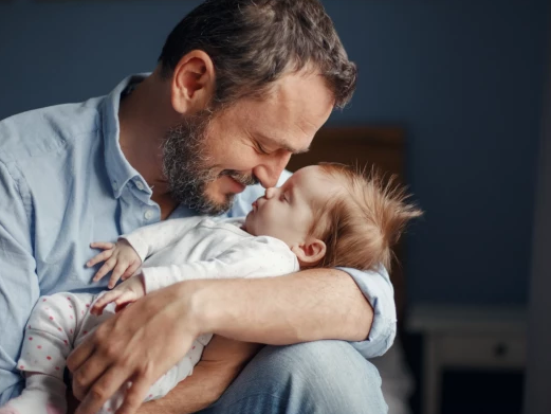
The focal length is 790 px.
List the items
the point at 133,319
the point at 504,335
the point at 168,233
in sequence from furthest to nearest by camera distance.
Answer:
the point at 504,335
the point at 168,233
the point at 133,319

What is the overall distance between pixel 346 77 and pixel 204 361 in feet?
1.92

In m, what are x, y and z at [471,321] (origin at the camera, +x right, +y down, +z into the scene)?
(0.68, 0.39, 2.74)

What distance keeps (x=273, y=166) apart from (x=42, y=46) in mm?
1710

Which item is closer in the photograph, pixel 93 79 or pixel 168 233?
pixel 168 233

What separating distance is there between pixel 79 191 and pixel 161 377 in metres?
0.38

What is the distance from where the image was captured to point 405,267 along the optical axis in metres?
2.94

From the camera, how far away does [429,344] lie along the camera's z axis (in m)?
2.73

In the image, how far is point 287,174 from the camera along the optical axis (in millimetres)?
1841

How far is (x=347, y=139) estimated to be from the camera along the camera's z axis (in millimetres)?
2856

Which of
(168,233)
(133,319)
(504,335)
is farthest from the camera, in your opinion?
(504,335)

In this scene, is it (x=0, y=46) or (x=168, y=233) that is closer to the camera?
(x=168, y=233)

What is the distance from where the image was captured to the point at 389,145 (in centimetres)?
284

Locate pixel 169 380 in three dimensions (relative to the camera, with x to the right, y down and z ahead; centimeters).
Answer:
(-18, 29, 132)

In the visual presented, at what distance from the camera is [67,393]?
132cm

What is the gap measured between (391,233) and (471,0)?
5.11 ft

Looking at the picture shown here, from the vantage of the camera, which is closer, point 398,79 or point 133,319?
point 133,319

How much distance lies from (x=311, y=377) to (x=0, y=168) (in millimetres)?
630

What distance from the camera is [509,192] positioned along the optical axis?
115 inches

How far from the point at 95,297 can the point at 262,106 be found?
17.9 inches

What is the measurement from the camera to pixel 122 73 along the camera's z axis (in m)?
2.92

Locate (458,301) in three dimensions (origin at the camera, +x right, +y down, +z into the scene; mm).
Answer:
(692, 356, 2997)

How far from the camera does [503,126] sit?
9.52 ft
